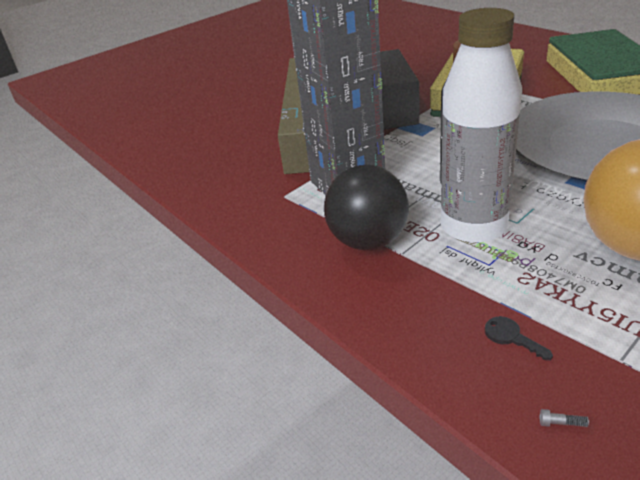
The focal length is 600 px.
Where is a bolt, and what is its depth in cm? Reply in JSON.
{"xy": [562, 419], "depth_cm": 28.2}
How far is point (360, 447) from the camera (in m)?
1.114
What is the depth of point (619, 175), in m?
0.342
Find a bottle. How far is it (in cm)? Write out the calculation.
Location: (480, 128)
Edge pixels: (478, 241), (484, 8)
Size in the image = √((484 - 478)² + (241 - 8)²) = 233 px
Actual size ≈ 14.6 cm
Distance from the camera = focal length × actual size / size in the image = 600 × 14.6 / 233 = 37.6 cm
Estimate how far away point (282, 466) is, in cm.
110.0
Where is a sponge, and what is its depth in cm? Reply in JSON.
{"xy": [597, 61], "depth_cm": 55.7}
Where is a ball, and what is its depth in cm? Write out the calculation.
Location: (366, 207)
Edge pixels: (323, 207), (408, 207)
Size in the image = 408 - 323 = 85 px
Actual size ≈ 5.5 cm
Distance from the camera = focal length × actual size / size in the image = 600 × 5.5 / 85 = 38.8 cm
